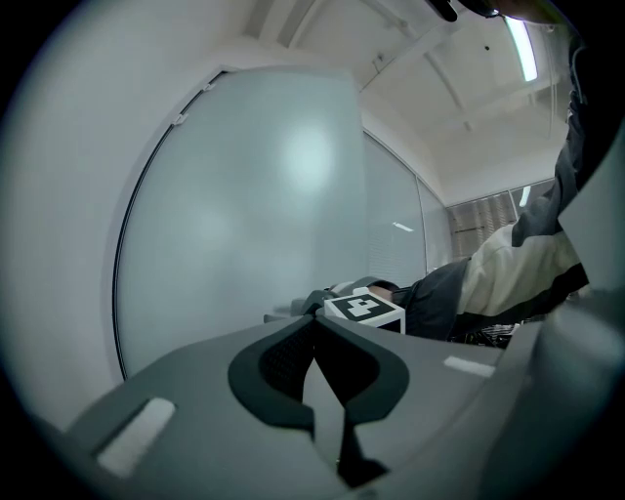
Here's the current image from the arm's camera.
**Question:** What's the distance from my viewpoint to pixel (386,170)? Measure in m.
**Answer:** Approx. 1.060m.

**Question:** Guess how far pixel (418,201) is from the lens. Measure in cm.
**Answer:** Approx. 131.4cm.

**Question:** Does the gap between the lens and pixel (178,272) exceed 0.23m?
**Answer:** Yes.

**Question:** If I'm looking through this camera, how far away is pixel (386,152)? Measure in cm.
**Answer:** Approx. 111.7cm.

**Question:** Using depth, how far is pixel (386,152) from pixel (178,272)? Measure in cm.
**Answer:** Approx. 162.8cm.

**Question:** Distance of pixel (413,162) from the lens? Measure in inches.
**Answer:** Approx. 56.0in.

